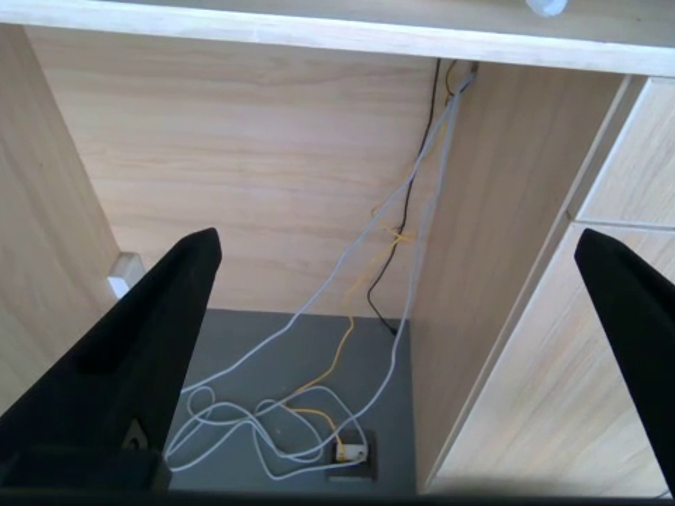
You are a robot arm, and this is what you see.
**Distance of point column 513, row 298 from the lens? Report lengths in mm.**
491 mm.

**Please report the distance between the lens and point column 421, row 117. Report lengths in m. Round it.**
0.88 m.

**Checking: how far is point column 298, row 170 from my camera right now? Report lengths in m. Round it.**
1.00 m.

